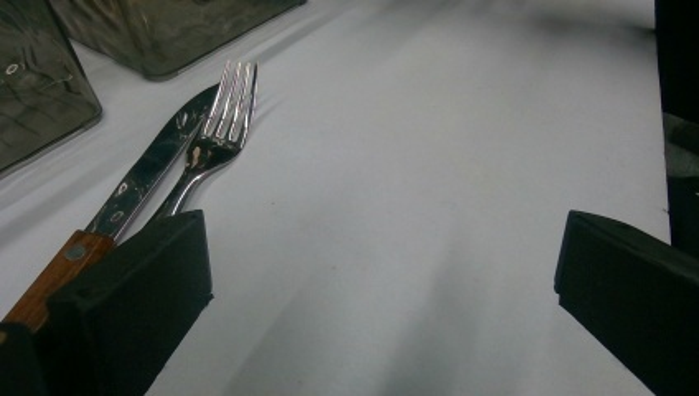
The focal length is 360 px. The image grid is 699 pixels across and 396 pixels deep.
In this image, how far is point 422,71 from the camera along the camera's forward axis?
0.782 ft

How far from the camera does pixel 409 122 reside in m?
0.203

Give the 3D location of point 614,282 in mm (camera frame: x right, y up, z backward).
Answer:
(51, -16, -68)

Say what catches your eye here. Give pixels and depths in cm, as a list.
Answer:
- knife [140, 187]: 14.9 cm

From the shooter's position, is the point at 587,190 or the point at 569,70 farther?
the point at 569,70

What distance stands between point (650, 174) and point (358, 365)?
199 millimetres

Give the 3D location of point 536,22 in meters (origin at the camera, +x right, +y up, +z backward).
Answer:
(0.164, 0.154, -0.312)

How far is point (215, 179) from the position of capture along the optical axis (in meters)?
0.161

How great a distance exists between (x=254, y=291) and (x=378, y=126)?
4.40 inches

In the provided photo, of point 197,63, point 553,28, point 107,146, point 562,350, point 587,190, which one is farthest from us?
point 553,28

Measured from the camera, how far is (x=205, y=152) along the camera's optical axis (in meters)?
0.167

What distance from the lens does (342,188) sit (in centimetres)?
16.7

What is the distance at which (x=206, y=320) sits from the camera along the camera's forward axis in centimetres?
12.2

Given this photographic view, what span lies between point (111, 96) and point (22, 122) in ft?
0.160

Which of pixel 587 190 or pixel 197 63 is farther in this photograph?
pixel 197 63

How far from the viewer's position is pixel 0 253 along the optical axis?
128mm

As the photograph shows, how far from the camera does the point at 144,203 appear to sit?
0.479 ft

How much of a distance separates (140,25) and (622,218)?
0.256m
